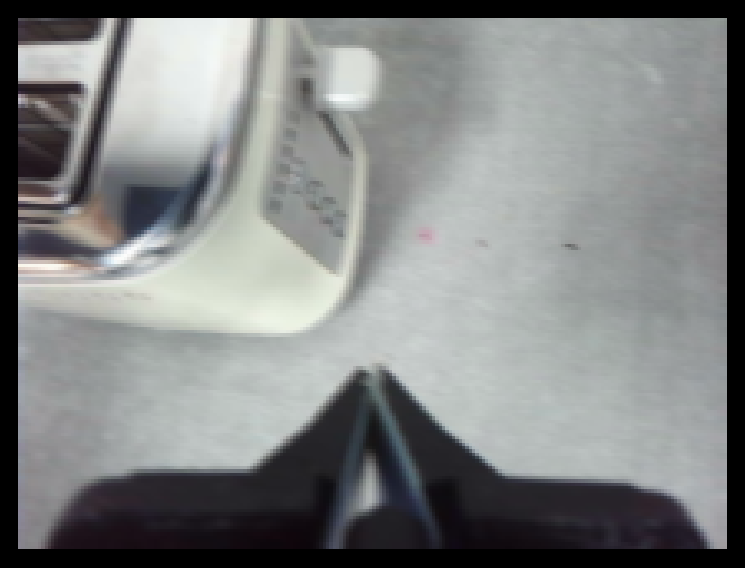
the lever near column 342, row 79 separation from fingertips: 13.6 cm
